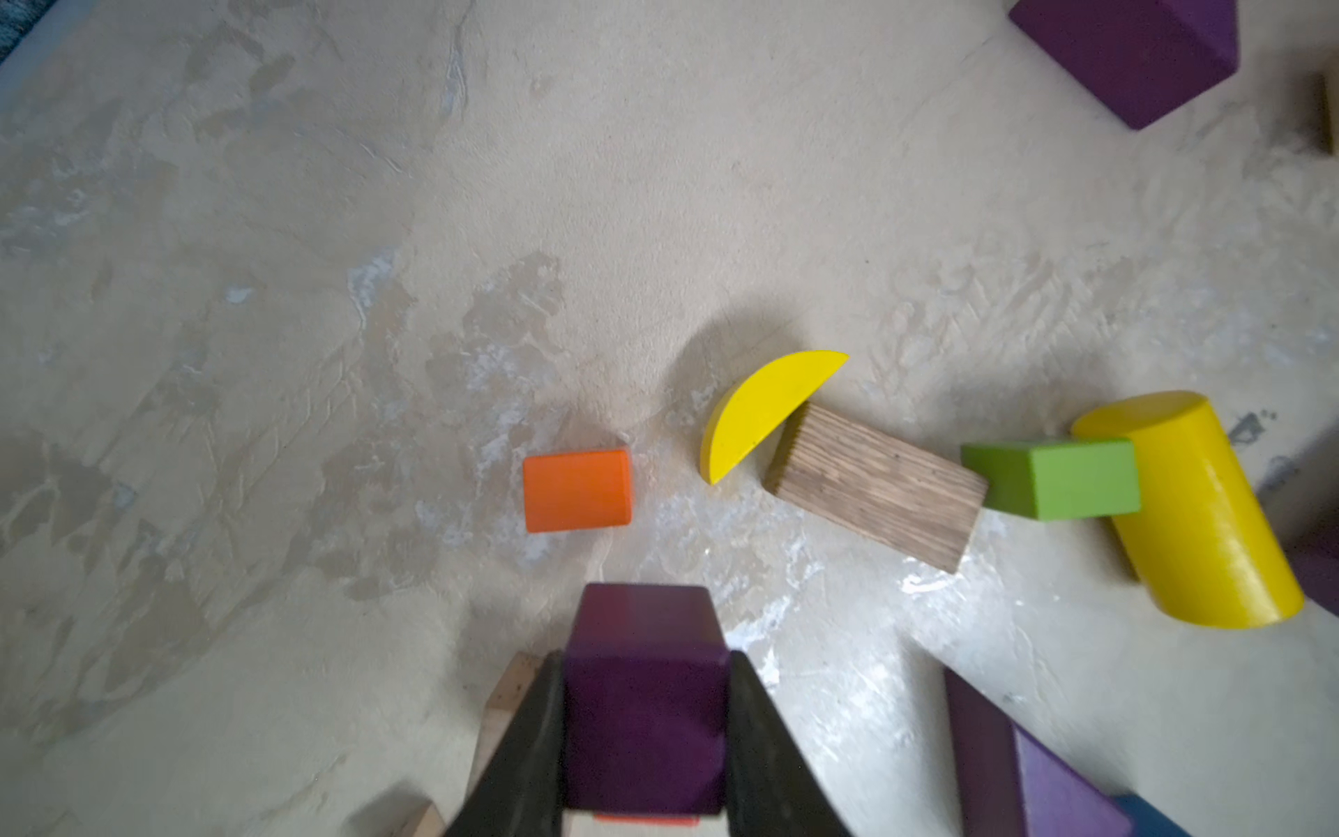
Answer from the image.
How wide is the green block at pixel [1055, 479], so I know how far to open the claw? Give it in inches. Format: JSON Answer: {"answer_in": 0.8}
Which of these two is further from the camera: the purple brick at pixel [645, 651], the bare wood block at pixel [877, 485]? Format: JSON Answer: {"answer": "bare wood block"}
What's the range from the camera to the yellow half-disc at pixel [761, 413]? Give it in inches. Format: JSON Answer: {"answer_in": 5.1}
